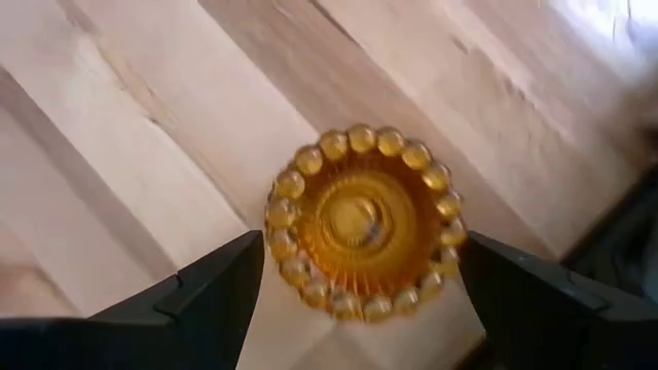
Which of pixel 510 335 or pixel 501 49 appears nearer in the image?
pixel 510 335

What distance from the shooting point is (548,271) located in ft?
0.243

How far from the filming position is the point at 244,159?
16.6 centimetres

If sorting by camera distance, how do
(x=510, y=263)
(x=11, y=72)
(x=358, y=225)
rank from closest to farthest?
(x=510, y=263)
(x=358, y=225)
(x=11, y=72)

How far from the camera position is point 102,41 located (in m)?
0.164

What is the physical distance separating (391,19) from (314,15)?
0.132 ft

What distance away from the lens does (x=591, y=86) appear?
6.96 inches

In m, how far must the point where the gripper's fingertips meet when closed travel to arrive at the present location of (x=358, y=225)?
0.021

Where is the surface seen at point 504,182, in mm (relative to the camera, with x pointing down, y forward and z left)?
(-2, 173, -90)

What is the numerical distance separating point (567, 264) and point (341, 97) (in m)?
0.144

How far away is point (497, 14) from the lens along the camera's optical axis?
176 mm

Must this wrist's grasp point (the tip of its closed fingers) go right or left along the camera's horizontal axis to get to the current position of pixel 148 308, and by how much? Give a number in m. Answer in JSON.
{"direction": "left", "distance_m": 0.043}

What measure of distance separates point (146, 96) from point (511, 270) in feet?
0.568

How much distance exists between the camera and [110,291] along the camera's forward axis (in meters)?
0.161

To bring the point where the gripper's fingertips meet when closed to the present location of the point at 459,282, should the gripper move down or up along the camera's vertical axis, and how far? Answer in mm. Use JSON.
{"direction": "down", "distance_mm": 30}

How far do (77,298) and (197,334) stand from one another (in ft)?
0.458

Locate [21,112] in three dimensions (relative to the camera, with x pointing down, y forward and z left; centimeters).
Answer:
(-3.6, 16.1, 15.3)

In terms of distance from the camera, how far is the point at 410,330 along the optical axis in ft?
0.550

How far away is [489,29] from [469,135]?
58mm

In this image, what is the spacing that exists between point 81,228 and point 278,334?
0.360ft

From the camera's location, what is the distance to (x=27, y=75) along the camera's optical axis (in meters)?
0.161

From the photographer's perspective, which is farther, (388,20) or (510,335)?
(388,20)

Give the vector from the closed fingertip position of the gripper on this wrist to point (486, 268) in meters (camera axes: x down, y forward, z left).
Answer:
(0.004, -0.020, -0.031)

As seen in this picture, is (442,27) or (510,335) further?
(442,27)

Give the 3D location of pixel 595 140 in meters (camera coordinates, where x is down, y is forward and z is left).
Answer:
(-0.025, 0.176, -0.141)

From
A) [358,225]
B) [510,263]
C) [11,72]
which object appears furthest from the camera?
[11,72]

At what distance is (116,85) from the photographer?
0.537 ft
